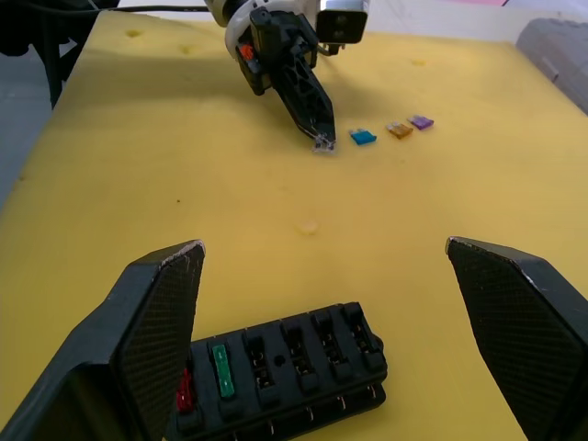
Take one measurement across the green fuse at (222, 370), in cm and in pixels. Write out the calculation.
Physical size ≈ 2.1 cm
Endpoints: (217, 345), (228, 397)
Apparent size = √((228 − 217)² + (397 − 345)²) = 53 px
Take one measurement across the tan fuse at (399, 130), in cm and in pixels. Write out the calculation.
Physical size ≈ 1.9 cm
Endpoints: (388, 125), (408, 134)
Apparent size = √((408 − 388)² + (134 − 125)²) = 22 px
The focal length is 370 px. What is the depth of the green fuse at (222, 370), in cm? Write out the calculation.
Depth = focal length × physical size ÷ apparent size = 370 × 2.1 ÷ 53 = 14.7 cm
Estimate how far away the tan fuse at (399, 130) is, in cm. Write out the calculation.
Depth = focal length × physical size ÷ apparent size = 370 × 1.9 ÷ 22 = 32.0 cm
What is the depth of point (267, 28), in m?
0.253
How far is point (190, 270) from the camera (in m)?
0.091
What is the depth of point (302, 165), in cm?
27.1
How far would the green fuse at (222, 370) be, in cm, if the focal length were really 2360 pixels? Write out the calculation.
Depth = focal length × physical size ÷ apparent size = 2360 × 2.1 ÷ 53 = 93.5 cm
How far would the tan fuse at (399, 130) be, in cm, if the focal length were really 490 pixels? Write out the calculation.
Depth = focal length × physical size ÷ apparent size = 490 × 1.9 ÷ 22 = 42.3 cm
